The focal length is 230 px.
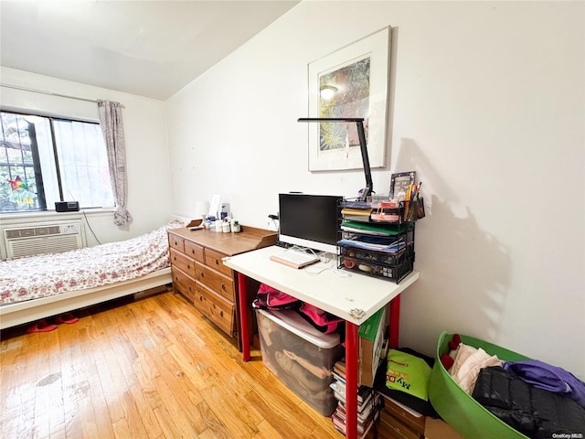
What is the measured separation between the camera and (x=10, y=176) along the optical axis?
2.73 m

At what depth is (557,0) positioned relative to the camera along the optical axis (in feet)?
2.80

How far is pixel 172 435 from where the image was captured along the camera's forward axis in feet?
3.74

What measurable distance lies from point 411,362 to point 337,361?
0.36 metres

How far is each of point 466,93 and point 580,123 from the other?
40 cm

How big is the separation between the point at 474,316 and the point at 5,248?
4329mm

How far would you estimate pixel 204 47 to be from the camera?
216 centimetres

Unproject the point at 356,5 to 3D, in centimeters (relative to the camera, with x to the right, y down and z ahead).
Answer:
(38, -125, 136)

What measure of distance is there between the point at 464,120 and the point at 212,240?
1855 mm

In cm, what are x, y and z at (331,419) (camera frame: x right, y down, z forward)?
(20, 103, 120)

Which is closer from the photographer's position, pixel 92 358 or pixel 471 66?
pixel 471 66

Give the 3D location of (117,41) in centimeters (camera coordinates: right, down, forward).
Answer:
(-154, -157, 204)

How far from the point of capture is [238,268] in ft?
4.65

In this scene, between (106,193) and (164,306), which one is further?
(106,193)

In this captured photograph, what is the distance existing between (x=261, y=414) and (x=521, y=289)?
1.38 m

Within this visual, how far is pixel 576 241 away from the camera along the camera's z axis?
88cm

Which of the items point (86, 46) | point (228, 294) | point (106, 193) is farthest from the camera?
point (106, 193)

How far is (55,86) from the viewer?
2793 millimetres

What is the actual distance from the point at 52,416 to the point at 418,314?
2.07 m

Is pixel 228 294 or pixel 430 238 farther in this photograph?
pixel 228 294

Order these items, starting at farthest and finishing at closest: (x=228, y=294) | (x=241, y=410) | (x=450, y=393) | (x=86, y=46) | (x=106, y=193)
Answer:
(x=106, y=193) > (x=86, y=46) > (x=228, y=294) > (x=241, y=410) > (x=450, y=393)

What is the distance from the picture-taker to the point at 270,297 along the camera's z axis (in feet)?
4.54

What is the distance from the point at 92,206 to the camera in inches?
128
